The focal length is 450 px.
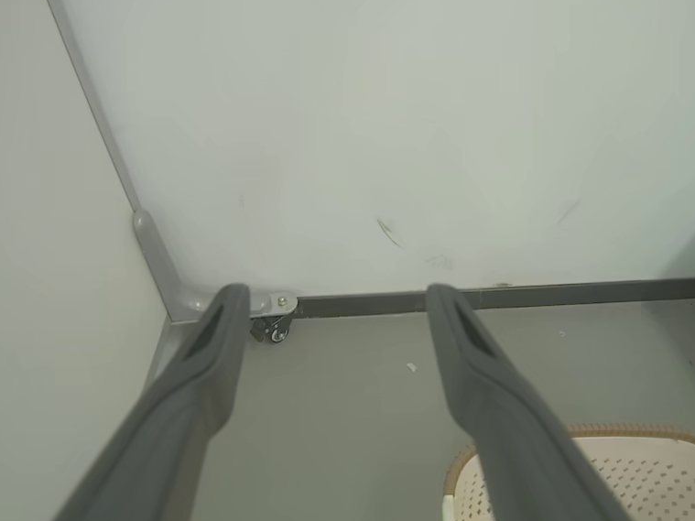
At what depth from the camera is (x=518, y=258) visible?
2.265ft

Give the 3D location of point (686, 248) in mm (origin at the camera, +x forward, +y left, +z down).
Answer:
(674, -522, -18)

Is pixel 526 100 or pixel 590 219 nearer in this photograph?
pixel 526 100

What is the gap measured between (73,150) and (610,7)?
23.28 inches

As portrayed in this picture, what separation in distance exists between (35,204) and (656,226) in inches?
30.79

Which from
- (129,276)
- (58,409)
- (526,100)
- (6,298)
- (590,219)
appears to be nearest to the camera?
(6,298)

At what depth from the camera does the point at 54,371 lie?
42.7 cm

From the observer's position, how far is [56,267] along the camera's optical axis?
0.434m

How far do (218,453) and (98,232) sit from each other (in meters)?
0.322

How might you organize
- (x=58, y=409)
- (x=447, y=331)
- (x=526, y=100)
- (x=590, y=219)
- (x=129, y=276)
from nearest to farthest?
(x=447, y=331)
(x=58, y=409)
(x=526, y=100)
(x=129, y=276)
(x=590, y=219)

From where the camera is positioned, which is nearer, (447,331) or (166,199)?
(447,331)

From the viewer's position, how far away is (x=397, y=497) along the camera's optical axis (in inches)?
21.44

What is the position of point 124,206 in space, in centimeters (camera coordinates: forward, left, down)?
(57.2, 28.7, -6.9)

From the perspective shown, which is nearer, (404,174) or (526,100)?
(526,100)

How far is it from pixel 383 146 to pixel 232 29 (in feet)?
0.728

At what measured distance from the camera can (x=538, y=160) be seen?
575mm

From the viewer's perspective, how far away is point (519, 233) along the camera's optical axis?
658mm

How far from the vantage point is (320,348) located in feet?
2.350

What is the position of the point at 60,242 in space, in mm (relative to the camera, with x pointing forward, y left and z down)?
(443, 288, -18)

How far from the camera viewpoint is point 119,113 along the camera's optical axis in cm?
52.9

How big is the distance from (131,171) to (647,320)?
2.660ft

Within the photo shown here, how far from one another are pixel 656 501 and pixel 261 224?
570mm

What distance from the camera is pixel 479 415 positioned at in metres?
0.079
